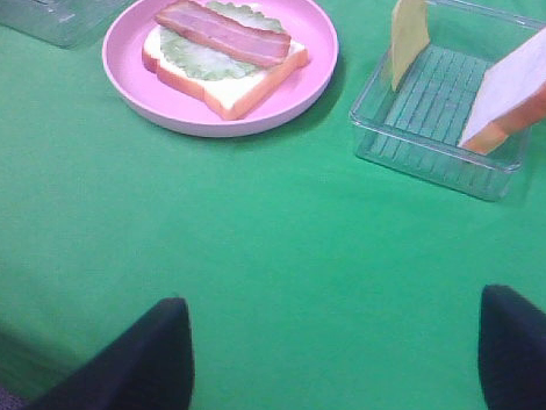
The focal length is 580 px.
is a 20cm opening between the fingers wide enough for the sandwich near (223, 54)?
Yep
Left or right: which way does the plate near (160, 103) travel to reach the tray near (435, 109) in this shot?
right
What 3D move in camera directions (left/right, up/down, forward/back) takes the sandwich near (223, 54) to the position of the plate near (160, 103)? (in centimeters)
left by 5.2, down by 4.5, back by 1.0
